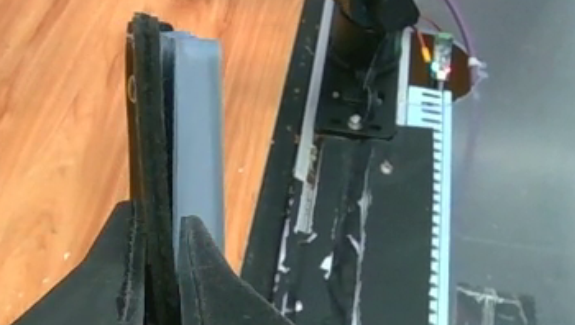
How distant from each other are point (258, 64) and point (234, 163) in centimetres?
12.1

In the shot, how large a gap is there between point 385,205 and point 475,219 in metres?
0.072

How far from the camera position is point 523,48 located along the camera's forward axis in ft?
2.394

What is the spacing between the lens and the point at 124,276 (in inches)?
4.04

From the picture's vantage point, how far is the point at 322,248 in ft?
1.899

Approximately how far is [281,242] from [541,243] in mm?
204

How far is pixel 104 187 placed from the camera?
0.592 m

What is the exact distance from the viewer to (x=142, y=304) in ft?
0.311

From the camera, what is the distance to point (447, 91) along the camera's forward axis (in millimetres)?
688

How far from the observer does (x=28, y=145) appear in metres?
0.609

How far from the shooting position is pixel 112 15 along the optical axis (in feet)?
2.345

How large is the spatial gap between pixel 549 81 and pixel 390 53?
0.505 feet

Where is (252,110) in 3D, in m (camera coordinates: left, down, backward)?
(0.035, -0.048, -0.656)

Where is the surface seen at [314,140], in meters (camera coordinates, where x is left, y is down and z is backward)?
(-0.021, -0.020, -0.640)

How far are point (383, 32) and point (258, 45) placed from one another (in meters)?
0.139

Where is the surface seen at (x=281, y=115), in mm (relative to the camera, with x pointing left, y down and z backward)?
(8, -43, -656)

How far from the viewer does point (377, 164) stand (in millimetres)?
630

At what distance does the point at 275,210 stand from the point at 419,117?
0.167 m
